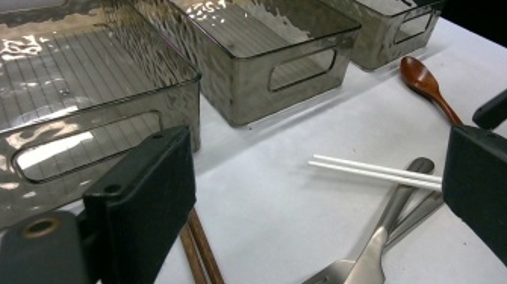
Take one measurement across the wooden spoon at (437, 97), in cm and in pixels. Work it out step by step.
True size ≈ 10.0 cm
Edge pixels: (402, 61), (459, 119)
Size in the image = √((459 - 402)² + (119 - 61)²) = 81 px
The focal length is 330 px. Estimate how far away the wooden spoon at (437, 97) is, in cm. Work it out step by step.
Distance = focal length × true size / size in the image = 330 × 10.0 / 81 = 40.7 cm
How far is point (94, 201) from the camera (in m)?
0.061
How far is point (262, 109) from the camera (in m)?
0.311
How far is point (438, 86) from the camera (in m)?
0.389
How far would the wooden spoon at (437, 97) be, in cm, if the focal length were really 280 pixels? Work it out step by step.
Distance = focal length × true size / size in the image = 280 × 10.0 / 81 = 34.6 cm
